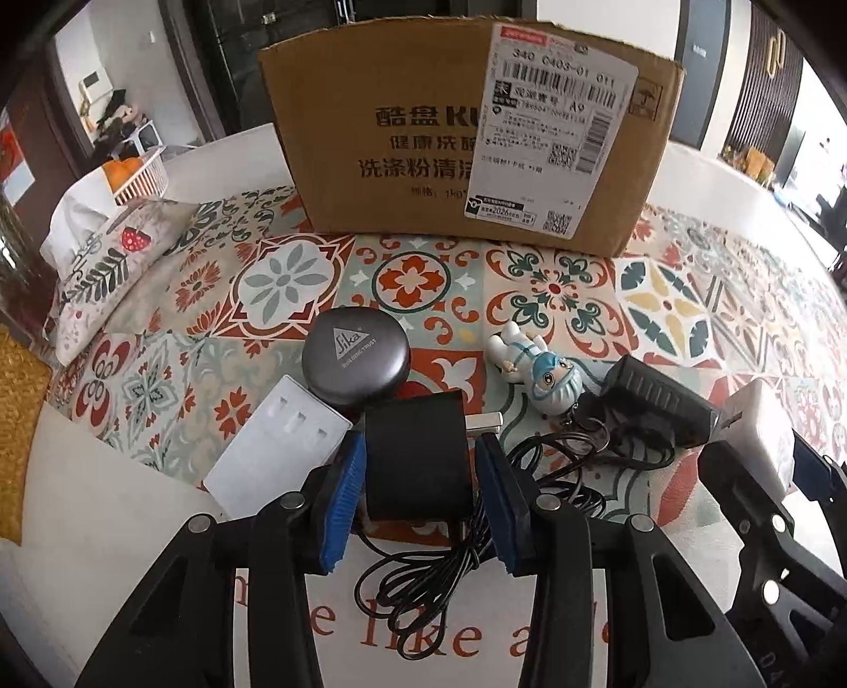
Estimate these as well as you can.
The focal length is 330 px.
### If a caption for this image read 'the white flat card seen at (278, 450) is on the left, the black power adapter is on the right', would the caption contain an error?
no

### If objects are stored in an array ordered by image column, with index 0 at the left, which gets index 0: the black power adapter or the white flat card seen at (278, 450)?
the white flat card

